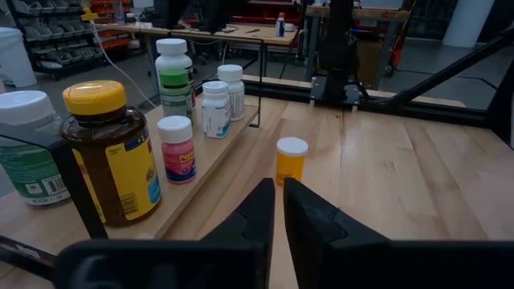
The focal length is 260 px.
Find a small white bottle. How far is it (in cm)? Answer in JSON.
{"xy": [229, 71], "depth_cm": 43.9}
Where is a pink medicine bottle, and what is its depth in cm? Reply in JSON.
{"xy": [173, 125], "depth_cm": 29.3}
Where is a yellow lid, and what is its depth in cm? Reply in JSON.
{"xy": [93, 97], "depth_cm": 20.8}
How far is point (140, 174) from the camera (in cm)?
25.0
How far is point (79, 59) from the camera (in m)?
3.366
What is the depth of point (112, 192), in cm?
24.1
